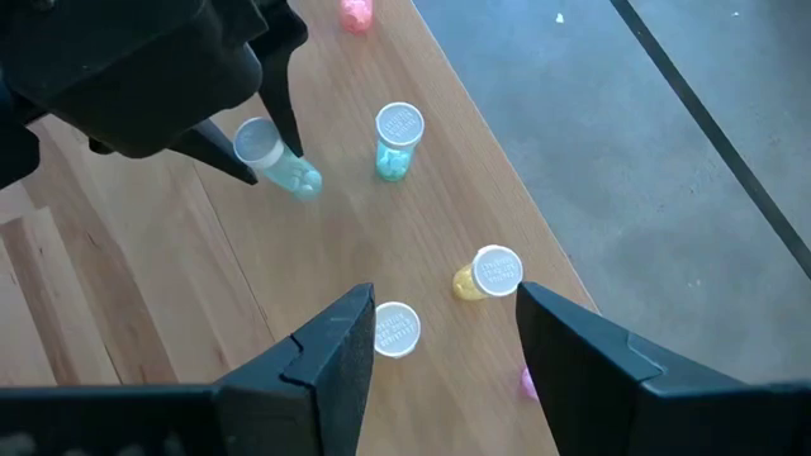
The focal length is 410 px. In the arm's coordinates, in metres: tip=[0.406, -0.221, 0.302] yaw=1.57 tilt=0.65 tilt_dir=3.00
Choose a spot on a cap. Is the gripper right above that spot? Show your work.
Cap: pixel (398, 321)
Going straight down, the gripper lands at: (415, 320)
Error right in the picture ~ -0.008 m
Error up in the picture ~ 0.000 m
Picture right, in the arm's axes = (cos(yaw), sin(yaw)) = (cos(1.57), sin(1.57)) = (0.001, 1.000)
Picture up, in the arm's axes = (-sin(yaw), cos(yaw)) = (-1.000, 0.001)
Move = error right * picture right + error up * picture up = -0.008 * (0.001, 1.000) + 0.000 * (-1.000, 0.001) = (0.000, -0.008) m
Goal = tip + move = (0.406, -0.221) + (0.000, -0.008) = (0.406, -0.229) m
Length of the move = sqrt(0.000**2 + (-0.008)**2) = 0.008 m
Lined up (within 0.02 m)? 0.008 < 0.02, so yes
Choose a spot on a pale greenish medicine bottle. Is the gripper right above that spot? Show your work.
Pale greenish medicine bottle: pixel (262, 151)
Going straight down, the gripper lands at: (415, 320)
Error right in the picture ~ -0.083 m
Error up in the picture ~ 0.091 m
Picture right, in the arm's axes = (cos(yaw), sin(yaw)) = (cos(1.57), sin(1.57)) = (0.001, 1.000)
Picture up, in the arm's axes = (-sin(yaw), cos(yaw)) = (-1.000, 0.001)
Move = error right * picture right + error up * picture up = -0.083 * (0.001, 1.000) + 0.091 * (-1.000, 0.001) = (-0.091, -0.083) m
Goal = tip + move = (0.406, -0.221) + (-0.091, -0.083) = (0.315, -0.304) m
Length of the move = sqrt((-0.091)**2 + (-0.083)**2) = 0.123 m
Lined up (within 0.02 m)? 0.123 >= 0.02, so no
